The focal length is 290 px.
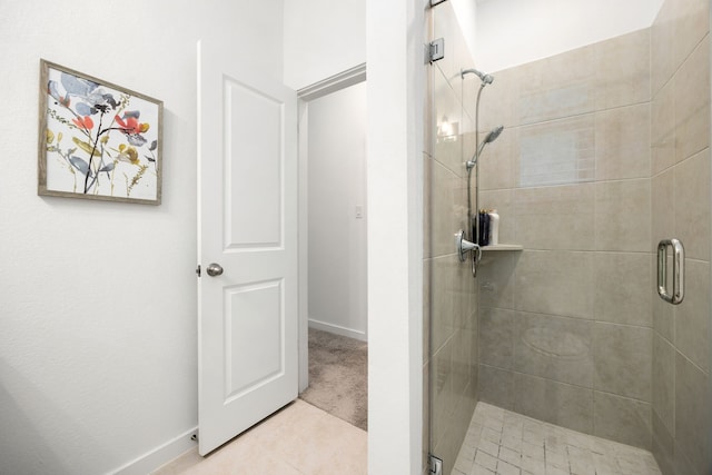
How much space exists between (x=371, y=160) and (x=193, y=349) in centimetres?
131

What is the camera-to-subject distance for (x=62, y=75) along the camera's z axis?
41.9 inches

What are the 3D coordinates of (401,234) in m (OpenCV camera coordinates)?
(0.14, -0.01, 0.89)

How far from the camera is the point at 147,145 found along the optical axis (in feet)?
4.23

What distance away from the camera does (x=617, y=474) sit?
3.73 ft

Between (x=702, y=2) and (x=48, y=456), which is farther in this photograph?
(x=48, y=456)

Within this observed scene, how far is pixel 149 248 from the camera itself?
131 cm

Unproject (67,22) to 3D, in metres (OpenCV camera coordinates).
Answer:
(-1.06, -0.79, 1.08)

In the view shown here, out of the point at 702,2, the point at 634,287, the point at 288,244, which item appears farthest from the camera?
the point at 288,244

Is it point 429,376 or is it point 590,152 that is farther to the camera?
point 590,152

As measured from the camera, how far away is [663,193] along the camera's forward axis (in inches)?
42.8

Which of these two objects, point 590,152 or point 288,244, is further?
point 288,244

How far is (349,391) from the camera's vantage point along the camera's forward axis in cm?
199

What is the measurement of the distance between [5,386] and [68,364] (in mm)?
153

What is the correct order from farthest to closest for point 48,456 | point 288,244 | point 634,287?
point 288,244 → point 634,287 → point 48,456

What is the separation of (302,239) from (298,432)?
1100mm

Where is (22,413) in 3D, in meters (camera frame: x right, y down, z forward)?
(-1.13, 0.60, 1.00)

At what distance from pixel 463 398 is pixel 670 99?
1409 mm

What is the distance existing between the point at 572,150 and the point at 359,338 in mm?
2309

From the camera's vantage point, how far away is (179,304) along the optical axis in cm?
142

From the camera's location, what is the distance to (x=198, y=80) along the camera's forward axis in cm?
135

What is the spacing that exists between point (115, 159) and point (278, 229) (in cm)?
81

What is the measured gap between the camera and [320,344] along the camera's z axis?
9.28 ft
